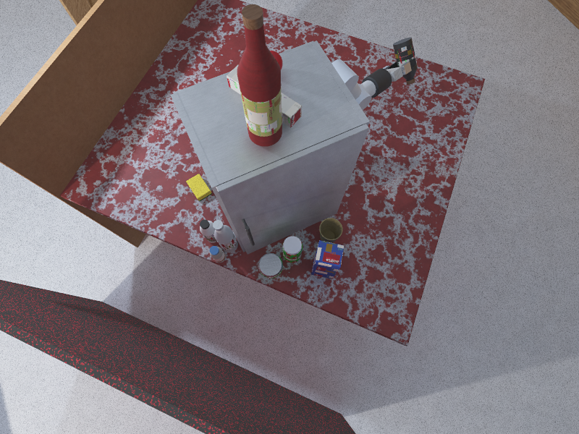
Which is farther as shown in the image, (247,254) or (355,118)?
(247,254)

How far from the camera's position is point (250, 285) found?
196.3cm

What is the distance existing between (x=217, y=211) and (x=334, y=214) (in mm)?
438

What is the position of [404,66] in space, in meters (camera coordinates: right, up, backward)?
(0.385, 0.507, -1.168)

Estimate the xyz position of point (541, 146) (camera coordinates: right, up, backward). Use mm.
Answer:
(1649, 461, -2275)

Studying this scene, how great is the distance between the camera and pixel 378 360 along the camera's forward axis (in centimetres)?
183.3

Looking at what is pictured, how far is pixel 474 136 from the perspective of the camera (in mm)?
2299

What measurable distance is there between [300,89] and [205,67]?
0.901 metres

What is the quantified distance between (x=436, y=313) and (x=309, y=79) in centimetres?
158.0

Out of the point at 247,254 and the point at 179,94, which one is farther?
the point at 247,254

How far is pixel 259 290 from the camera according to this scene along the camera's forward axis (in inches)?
76.93

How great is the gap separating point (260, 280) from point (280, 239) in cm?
16.5

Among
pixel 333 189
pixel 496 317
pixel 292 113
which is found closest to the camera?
pixel 292 113

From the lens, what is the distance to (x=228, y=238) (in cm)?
112.4

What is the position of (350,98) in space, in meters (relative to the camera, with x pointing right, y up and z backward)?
(0.142, 0.277, -0.810)

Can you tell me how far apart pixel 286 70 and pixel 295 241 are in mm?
527

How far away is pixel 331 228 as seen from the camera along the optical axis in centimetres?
126.5

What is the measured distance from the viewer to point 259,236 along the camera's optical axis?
3.715ft

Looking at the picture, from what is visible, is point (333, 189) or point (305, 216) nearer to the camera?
point (333, 189)

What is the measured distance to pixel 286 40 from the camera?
1.597 metres

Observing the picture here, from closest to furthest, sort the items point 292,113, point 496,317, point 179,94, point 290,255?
point 292,113 < point 179,94 < point 290,255 < point 496,317

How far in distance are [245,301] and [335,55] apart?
1.333 metres

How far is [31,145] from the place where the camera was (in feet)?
3.735
